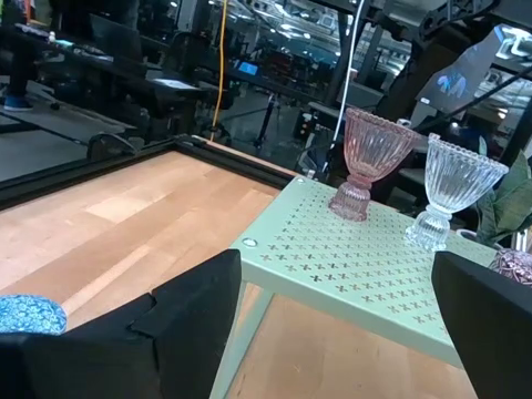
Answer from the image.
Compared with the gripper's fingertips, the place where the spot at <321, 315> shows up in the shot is lower.
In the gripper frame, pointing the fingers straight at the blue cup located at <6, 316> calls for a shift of 0.202 m to the left and 0.092 m down.
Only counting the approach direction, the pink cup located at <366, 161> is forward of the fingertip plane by 0.198 m.
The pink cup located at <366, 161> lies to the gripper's right.
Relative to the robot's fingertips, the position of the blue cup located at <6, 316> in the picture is lower.
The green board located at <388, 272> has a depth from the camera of 0.251 m.
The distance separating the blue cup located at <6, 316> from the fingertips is 0.240 m.
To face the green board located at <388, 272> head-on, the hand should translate 0.050 m to the right and 0.076 m down.
